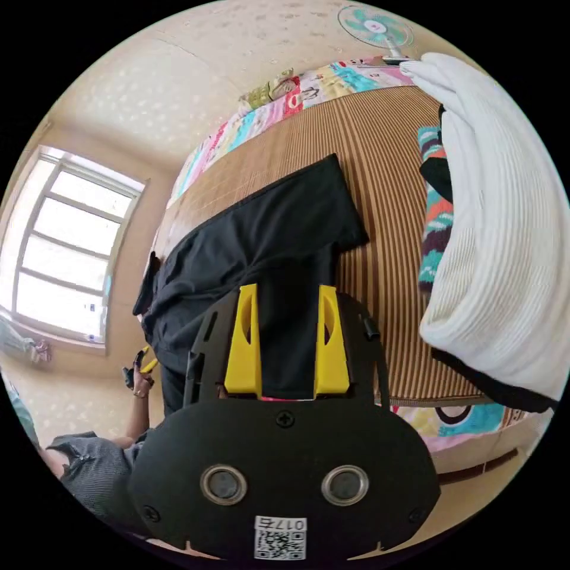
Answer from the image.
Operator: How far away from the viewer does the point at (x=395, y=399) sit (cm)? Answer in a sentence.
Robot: Relative to the camera, the point at (x=395, y=399) sits at a depth of 16.6 cm.
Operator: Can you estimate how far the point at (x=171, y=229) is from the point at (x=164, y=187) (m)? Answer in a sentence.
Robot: The 3D distance between the point at (x=164, y=187) and the point at (x=171, y=229) comes to 1.173 m.
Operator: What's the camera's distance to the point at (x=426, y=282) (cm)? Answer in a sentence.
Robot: Measured from the camera, the point at (x=426, y=282) is 13.1 cm away.
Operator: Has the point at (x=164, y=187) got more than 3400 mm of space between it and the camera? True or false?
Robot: False
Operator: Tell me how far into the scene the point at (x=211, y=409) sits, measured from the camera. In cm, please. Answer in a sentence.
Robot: The range from the camera to the point at (x=211, y=409) is 4.5 cm.
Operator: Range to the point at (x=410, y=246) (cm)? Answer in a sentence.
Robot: The range from the camera to the point at (x=410, y=246) is 19.5 cm.
